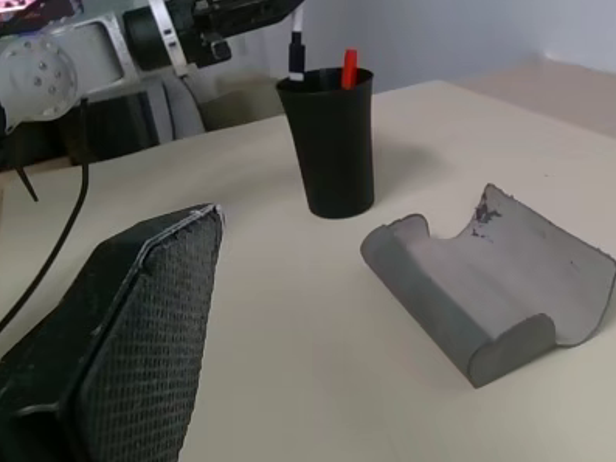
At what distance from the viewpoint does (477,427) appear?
311 millimetres

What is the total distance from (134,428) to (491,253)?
0.401 m

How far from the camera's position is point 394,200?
1.812 ft

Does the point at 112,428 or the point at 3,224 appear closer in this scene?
the point at 112,428

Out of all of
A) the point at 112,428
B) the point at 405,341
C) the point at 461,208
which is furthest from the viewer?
the point at 461,208

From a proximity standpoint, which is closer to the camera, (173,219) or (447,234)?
(173,219)

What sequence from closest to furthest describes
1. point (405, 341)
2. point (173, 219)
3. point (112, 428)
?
1. point (112, 428)
2. point (173, 219)
3. point (405, 341)

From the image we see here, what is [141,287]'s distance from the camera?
0.073 m

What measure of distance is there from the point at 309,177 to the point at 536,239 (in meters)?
0.197

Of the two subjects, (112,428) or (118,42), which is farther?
(118,42)

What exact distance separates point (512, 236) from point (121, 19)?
338 millimetres

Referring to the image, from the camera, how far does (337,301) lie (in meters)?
0.428

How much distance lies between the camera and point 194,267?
90mm

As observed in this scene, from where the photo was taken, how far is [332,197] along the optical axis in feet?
1.712

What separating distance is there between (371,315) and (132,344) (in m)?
0.347

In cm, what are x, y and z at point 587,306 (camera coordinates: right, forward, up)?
(17.3, 36.6, -4.7)

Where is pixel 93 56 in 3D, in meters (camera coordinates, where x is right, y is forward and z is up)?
(-0.158, 0.464, 0.130)

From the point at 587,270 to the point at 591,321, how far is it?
0.034 metres

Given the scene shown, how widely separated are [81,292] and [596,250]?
13.63 inches

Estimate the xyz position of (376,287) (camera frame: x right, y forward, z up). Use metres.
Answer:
(0.049, 0.435, -0.040)

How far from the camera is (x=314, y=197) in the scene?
1.745ft

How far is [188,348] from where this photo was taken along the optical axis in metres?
0.086

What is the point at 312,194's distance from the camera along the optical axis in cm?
53.2
